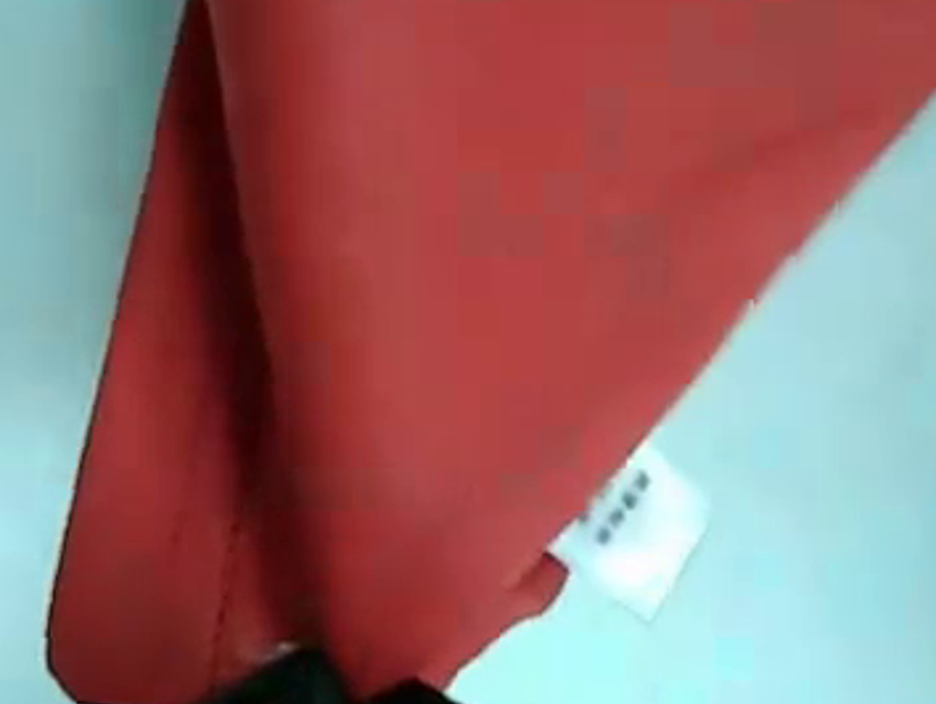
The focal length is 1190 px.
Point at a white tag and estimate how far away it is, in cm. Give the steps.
Position in the image: (633, 530)
Endpoints: (597, 586), (691, 482)
Span in the image = sqrt((691 - 597)**2 + (586 - 482)**2) = 140 px
Actual span ~ 2.6 cm
Depth = focal length * actual span / span in the image = 1190 * 2.6 / 140 = 22.1 cm
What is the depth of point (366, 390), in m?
0.150
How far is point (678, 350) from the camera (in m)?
0.181
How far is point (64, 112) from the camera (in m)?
0.199
